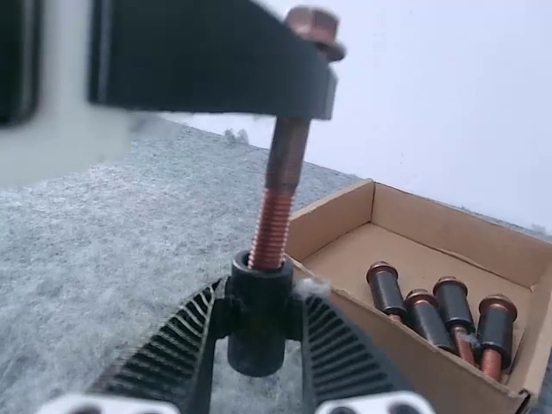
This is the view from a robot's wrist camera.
nearest pick (the black sleeve at x=257, y=315, pixel x=38, y=380): The black sleeve at x=257, y=315.
pixel x=365, y=254 or pixel x=88, y=180 farther away: Pixel x=88, y=180.
distance camera to pixel x=323, y=398: 7.7 cm.
distance from camera to pixel x=157, y=209: 33.3 cm.
pixel x=201, y=124 camera range: 55.2 cm.
depth to pixel x=354, y=59: 41.4 cm.
the black sleeve at x=257, y=315 → pixel x=365, y=254 length: 20.0 cm.
